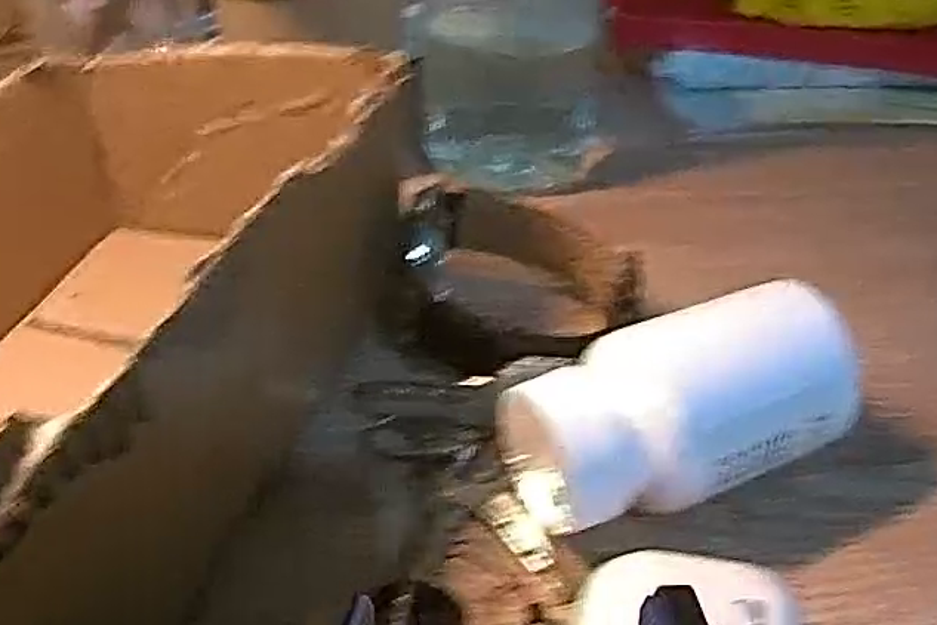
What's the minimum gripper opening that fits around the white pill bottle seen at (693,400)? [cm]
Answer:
Around 4.0 centimetres across.
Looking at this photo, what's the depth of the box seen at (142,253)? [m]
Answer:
0.278 metres.
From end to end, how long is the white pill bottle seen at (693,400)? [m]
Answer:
Maybe 0.083 metres.
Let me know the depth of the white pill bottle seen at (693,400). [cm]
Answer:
Around 18.4 centimetres.
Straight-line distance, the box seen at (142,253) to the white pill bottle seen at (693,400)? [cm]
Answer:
I get 18.7 centimetres.
